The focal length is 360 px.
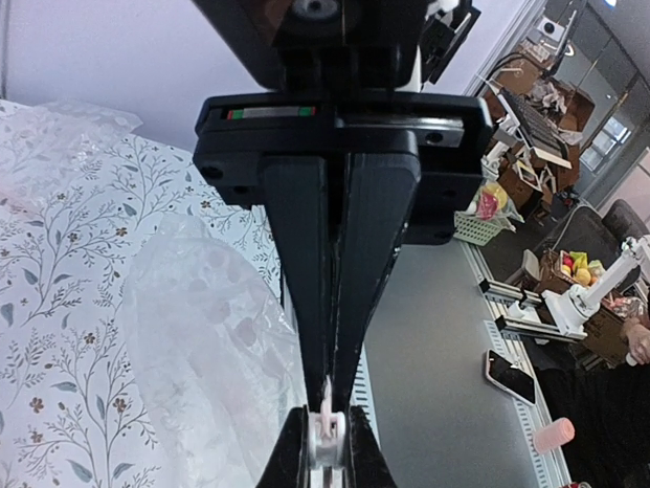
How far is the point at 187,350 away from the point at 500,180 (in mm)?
3804

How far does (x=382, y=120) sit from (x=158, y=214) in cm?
50.8

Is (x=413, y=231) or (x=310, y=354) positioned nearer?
(x=310, y=354)

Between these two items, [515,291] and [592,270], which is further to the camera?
[592,270]

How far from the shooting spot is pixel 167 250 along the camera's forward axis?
0.489 metres

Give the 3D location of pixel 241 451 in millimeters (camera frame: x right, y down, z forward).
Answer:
(-91, 226, 337)

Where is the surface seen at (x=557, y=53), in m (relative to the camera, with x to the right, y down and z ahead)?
(0.457, -0.371, 0.529)

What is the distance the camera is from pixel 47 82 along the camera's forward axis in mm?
567

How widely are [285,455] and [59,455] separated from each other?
1.151 ft

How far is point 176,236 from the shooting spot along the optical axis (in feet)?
1.666

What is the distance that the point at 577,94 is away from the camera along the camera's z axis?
304.8 centimetres

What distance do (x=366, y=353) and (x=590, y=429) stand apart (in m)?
0.693

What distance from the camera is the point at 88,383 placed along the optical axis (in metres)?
0.311

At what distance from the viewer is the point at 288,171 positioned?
9.9cm

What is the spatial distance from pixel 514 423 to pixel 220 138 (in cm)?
68.4

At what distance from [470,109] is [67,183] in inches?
23.54

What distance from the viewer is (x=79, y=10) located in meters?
0.484

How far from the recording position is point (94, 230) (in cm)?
44.7

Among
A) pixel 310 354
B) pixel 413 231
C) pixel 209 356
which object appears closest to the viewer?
pixel 310 354

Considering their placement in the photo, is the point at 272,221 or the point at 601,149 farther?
the point at 601,149

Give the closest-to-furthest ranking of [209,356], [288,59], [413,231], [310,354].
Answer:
[288,59], [310,354], [413,231], [209,356]

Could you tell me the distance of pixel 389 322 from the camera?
0.592 metres

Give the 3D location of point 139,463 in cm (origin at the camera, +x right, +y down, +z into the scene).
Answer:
(-18.8, 22.4, 28.3)
